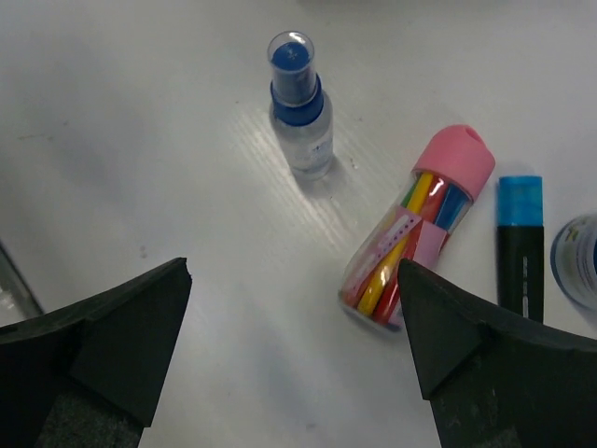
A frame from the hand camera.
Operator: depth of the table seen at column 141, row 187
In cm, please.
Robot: 26.1 cm from the camera.
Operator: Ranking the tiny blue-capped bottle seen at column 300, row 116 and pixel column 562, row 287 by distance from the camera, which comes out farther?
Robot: Pixel column 562, row 287 is the more distant one.
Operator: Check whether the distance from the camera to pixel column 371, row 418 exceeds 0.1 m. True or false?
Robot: True
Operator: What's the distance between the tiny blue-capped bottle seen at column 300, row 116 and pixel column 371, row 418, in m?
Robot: Roughly 0.192 m in a straight line.
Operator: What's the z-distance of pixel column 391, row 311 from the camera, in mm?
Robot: Roughly 203 mm.
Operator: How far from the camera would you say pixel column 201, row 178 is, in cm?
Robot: 25.9 cm or so.
